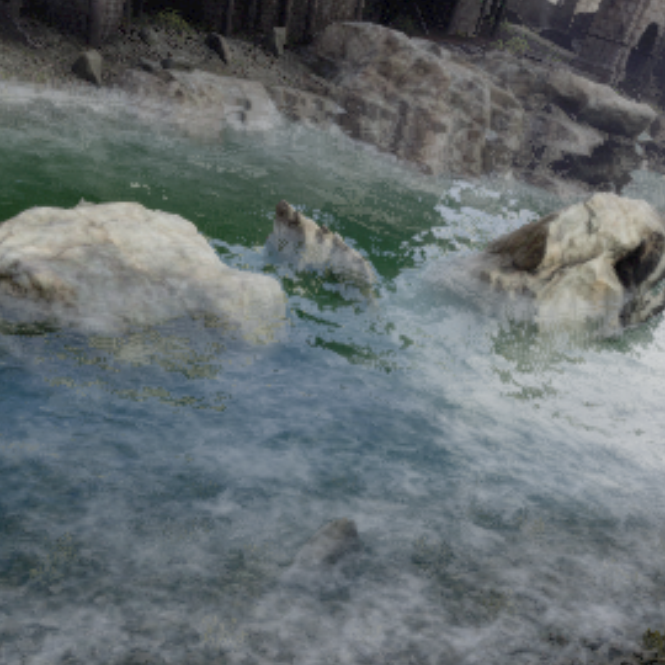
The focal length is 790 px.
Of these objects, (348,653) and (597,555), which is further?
(597,555)

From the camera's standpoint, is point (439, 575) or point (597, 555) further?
point (597, 555)

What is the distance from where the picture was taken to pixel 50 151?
22.9 m

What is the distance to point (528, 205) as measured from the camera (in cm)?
3184

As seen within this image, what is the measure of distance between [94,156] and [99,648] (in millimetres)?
18848

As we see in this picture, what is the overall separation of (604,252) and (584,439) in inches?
233

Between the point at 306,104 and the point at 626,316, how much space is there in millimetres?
17234

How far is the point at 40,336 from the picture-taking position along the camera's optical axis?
12.5 metres

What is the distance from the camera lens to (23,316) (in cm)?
1256

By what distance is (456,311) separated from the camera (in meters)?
19.0

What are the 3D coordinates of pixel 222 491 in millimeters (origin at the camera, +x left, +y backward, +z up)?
(1516, -10560, -2213)

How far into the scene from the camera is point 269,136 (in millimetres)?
30567

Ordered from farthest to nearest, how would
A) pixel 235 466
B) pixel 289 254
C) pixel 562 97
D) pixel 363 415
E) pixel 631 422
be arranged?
pixel 562 97 > pixel 289 254 > pixel 631 422 > pixel 363 415 > pixel 235 466

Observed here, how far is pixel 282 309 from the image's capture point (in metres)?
15.9

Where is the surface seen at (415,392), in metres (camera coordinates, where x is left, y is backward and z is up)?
(-1.60, -15.78, -1.30)

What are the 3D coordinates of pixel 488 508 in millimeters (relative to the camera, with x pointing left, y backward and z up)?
(-2261, -11314, -2604)

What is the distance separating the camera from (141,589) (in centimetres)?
804

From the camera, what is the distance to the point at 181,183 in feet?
78.7

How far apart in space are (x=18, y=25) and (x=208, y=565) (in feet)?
81.5

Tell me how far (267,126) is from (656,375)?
1768 cm

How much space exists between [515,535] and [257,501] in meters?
3.56

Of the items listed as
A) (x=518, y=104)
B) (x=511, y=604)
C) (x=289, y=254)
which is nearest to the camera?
(x=511, y=604)

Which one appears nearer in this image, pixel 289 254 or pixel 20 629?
pixel 20 629
